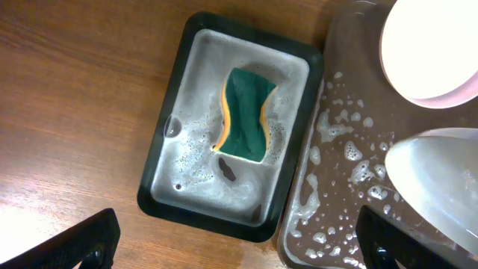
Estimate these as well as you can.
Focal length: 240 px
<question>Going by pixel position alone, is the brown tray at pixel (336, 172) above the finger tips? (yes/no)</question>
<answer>Yes.</answer>
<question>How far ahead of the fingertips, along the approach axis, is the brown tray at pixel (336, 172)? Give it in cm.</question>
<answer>Close to 23.1 cm.</answer>
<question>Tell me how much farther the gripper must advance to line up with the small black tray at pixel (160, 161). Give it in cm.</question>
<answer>21.9 cm.</answer>
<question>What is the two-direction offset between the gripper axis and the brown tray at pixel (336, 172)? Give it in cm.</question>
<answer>The sideways and vertical offset from the gripper's axis to the brown tray at pixel (336, 172) is 14.6 cm to the right and 13.7 cm down.</answer>
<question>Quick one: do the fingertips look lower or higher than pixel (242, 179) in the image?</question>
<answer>In the image, the fingertips appear lower than pixel (242, 179).</answer>
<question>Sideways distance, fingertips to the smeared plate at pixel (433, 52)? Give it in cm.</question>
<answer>29.4 cm to the right to line up with the smeared plate at pixel (433, 52).</answer>
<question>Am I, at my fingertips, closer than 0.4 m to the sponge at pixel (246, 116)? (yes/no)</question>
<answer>Yes.</answer>
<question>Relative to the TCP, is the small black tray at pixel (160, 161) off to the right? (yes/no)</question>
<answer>No.</answer>
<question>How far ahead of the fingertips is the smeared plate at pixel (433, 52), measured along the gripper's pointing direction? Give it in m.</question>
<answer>Close to 0.312 m.</answer>
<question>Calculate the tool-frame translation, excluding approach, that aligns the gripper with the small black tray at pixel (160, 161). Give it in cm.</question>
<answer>Aligning the claw with the small black tray at pixel (160, 161) in the gripper frame takes 11.0 cm to the left and 11.0 cm down.</answer>
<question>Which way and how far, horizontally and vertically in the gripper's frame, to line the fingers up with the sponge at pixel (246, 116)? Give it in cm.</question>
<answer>The alignment correction needed for the sponge at pixel (246, 116) in the end effector's frame is 1.0 cm to the right and 4.5 cm down.</answer>
